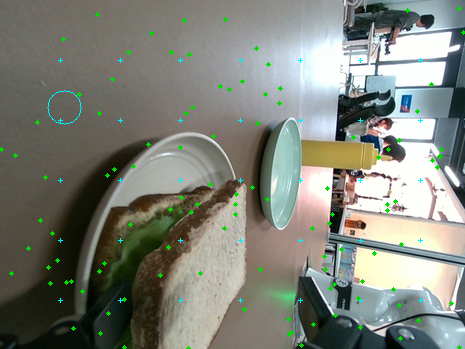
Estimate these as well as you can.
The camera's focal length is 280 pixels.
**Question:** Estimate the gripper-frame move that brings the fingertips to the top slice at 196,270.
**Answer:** It needs 1.3 centimeters left, 0.5 centimeters up and 0.8 centimeters forward.

